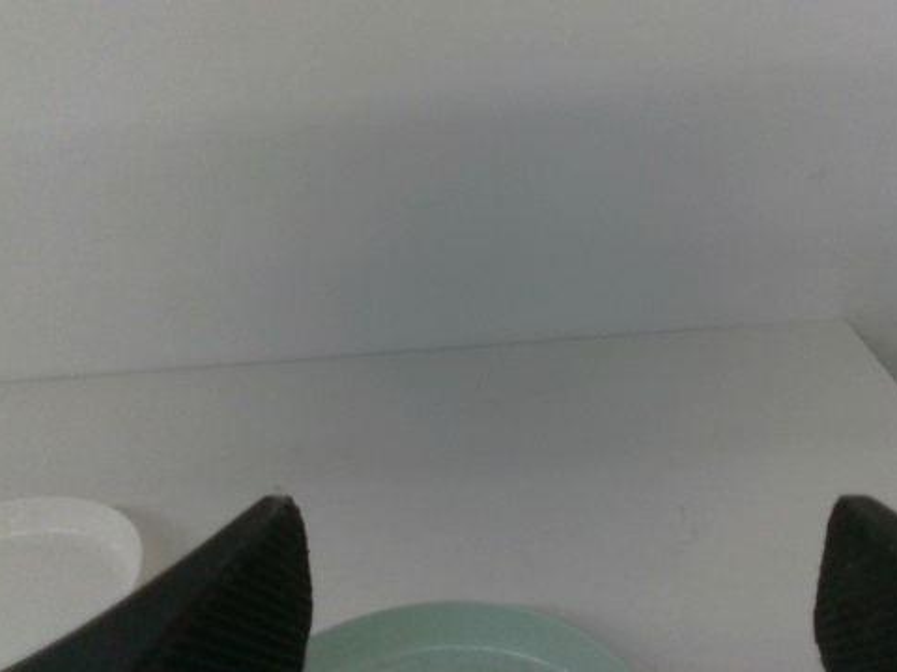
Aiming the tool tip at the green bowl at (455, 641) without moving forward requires 3 centimeters to the left and 17 centimeters down.
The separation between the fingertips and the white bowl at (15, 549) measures 44 centimeters.
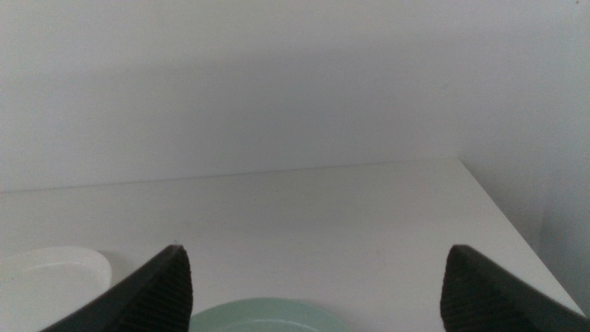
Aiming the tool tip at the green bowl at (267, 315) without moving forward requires 3 centimeters to the left and 17 centimeters down.
